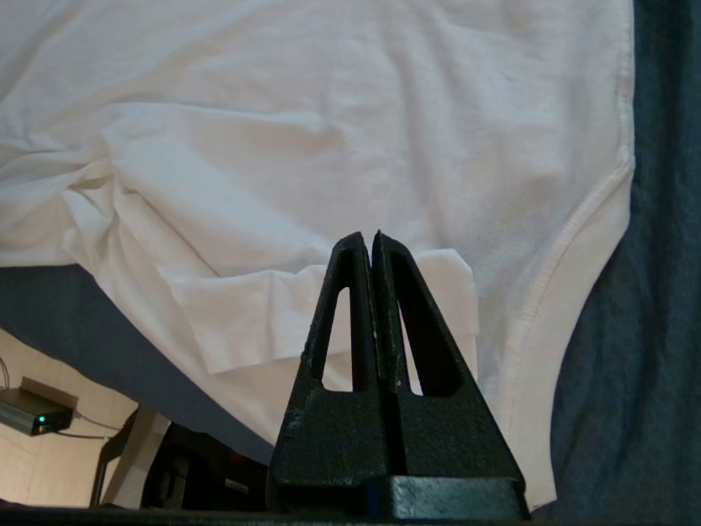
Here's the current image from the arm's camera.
### Please estimate how far point (604, 427) lies from point (667, 148).
(a) 7.5 centimeters
(b) 15.1 centimeters
(b)

### Please estimate how far the shirt at (297, 110) lies from point (266, 163).
(a) 18.8 centimeters
(b) 9.1 centimeters
(c) 4.4 centimeters
(d) 2.1 centimeters
(c)

### Please estimate how far point (146, 338) lies from point (575, 80).
(a) 74.2 centimeters
(b) 151.9 centimeters
(c) 17.7 centimeters
(d) 36.2 centimeters
(d)

### Please estimate how far point (92, 405) lies from point (280, 386).
(a) 114.5 centimeters
(b) 55.9 centimeters
(c) 39.0 centimeters
(d) 80.0 centimeters
(a)

### Range to point (575, 80)?
(a) 12.6 centimeters
(b) 6.0 centimeters
(c) 56.2 centimeters
(d) 26.7 centimeters
(d)

### Which is the more faraway one, point (667, 148) or the shirt at (297, 110)?
(a) point (667, 148)
(b) the shirt at (297, 110)
(b)

### For this image, determine the depth of point (604, 427).
(a) 14.4 centimeters
(b) 8.1 centimeters
(c) 25.4 centimeters
(c)

